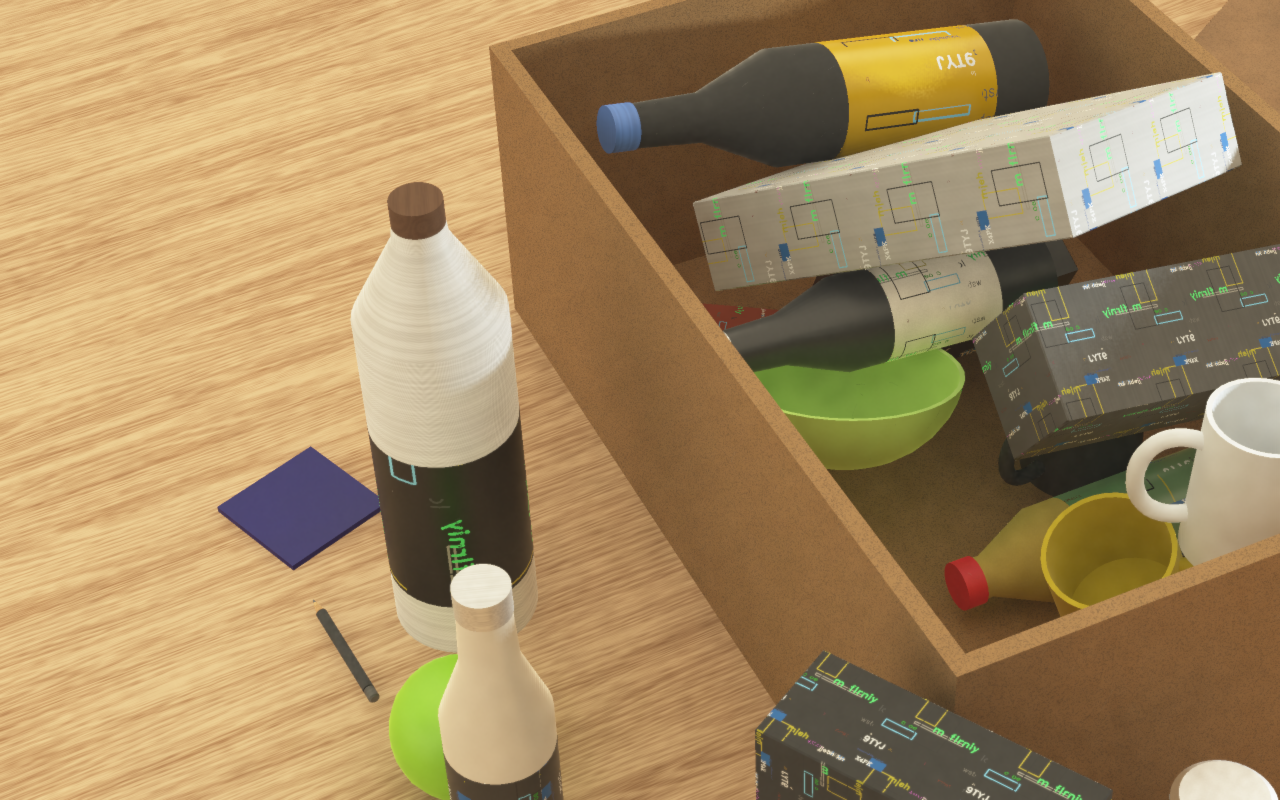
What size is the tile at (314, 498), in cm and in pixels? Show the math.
Real size ≈ 7.8 cm
Edge pixels: (254, 539), (350, 475)
Size in pixels = √((350 − 254)² + (539 − 475)²) = 115 px
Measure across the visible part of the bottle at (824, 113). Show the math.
Real size ≈ 7.5 cm
Edge pixels: (815, 42), (830, 159)
Size in pixels = √((830 − 815)² + (159 − 42)²) = 118 px
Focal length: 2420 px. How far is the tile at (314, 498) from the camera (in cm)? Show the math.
Depth = focal length × real size / size in pixels = 2420 × 7.8 / 115 = 164.1 cm
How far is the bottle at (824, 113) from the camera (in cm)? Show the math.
Depth = focal length × real size / size in pixels = 2420 × 7.5 / 118 = 153.8 cm
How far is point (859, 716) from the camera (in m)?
1.133
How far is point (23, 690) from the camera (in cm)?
145.6
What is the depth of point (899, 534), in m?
1.519
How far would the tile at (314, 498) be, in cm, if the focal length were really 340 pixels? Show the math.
Depth = focal length × real size / size in pixels = 340 × 7.8 / 115 = 23.1 cm
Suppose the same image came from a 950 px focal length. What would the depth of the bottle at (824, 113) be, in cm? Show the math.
Depth = focal length × real size / size in pixels = 950 × 7.5 / 118 = 60.4 cm
